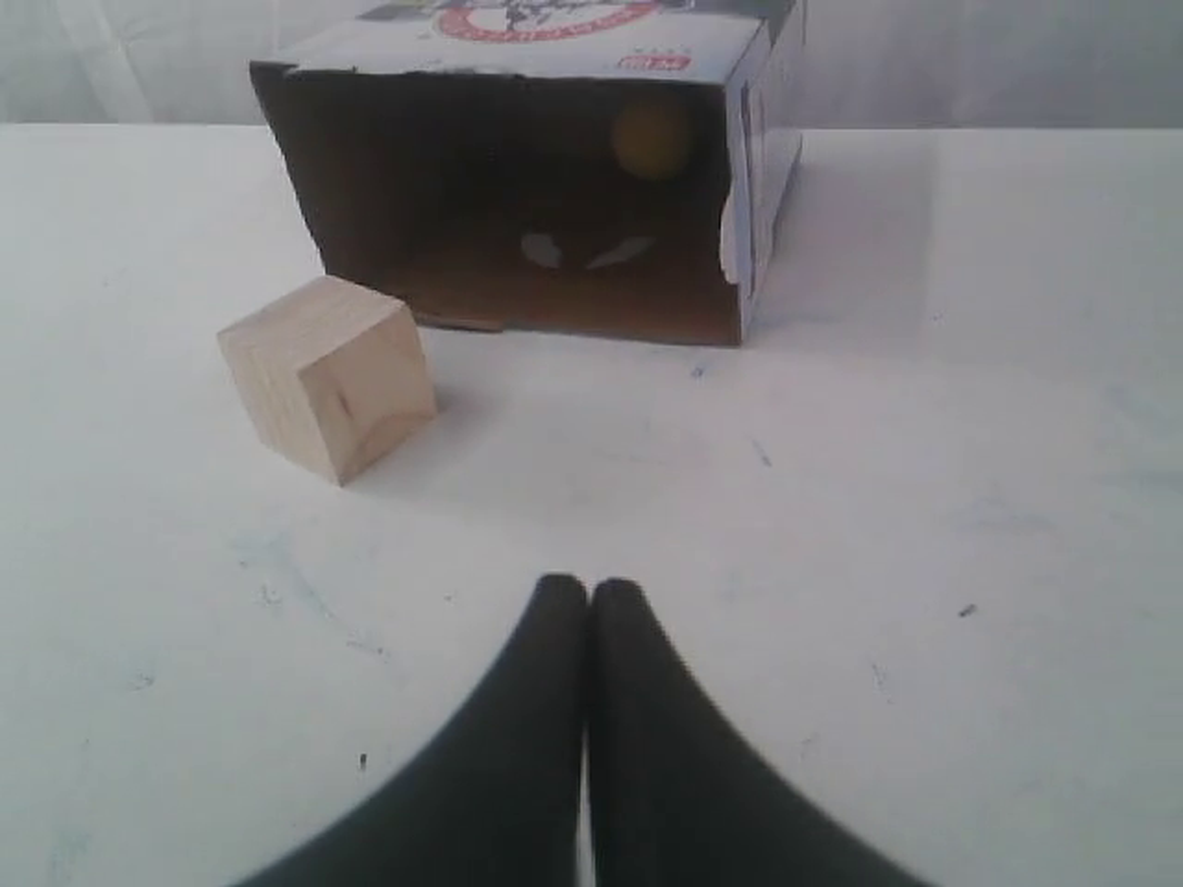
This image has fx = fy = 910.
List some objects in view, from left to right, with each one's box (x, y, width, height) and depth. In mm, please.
- wooden cube: [218, 277, 218, 207], 382 mm
- open cardboard box: [251, 0, 553, 344], 599 mm

